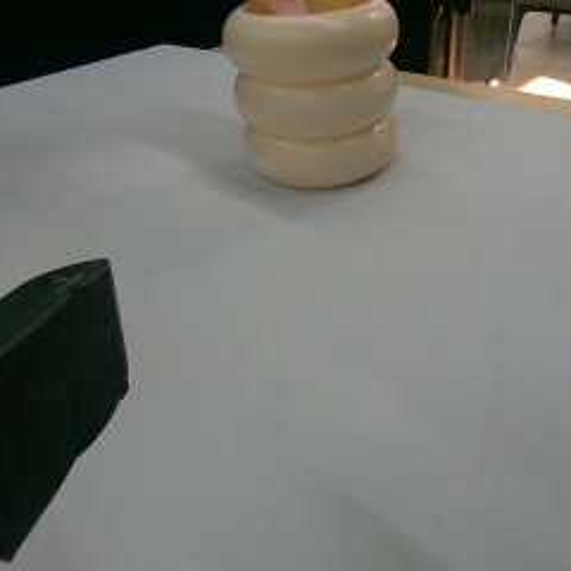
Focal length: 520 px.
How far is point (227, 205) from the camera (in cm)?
31.9
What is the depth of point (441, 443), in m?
0.176
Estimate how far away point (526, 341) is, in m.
0.211
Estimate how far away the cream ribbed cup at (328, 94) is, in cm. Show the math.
Real size ≈ 9.5 cm
Opposite edges: (237, 100), (396, 91)
Apparent size = √((396 − 237)² + (100 − 91)²) = 159 px
Depth = focal length × real size ÷ apparent size = 520 × 9.5 ÷ 159 = 31.1 cm
